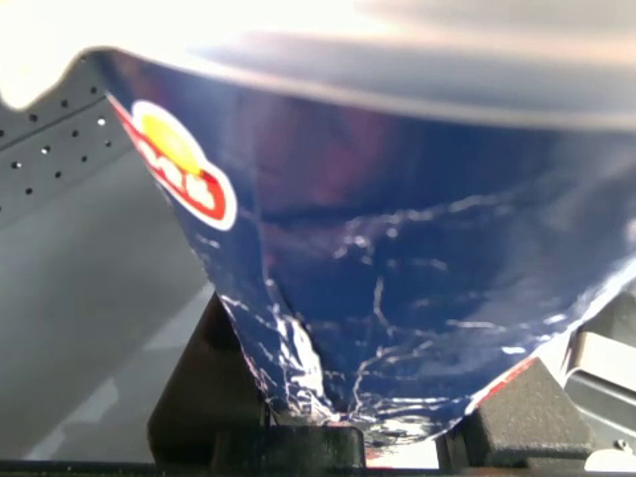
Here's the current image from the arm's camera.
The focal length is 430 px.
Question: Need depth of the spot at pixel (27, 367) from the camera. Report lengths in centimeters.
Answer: 24.0 cm

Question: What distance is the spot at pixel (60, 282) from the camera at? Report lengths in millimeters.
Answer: 280 mm

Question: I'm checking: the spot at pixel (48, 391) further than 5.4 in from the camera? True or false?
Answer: True

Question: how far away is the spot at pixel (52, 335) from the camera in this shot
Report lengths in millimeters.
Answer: 255 mm

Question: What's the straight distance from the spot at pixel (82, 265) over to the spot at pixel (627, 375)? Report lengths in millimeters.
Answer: 510 mm

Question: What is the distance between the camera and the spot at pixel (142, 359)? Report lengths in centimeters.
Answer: 25.5 cm

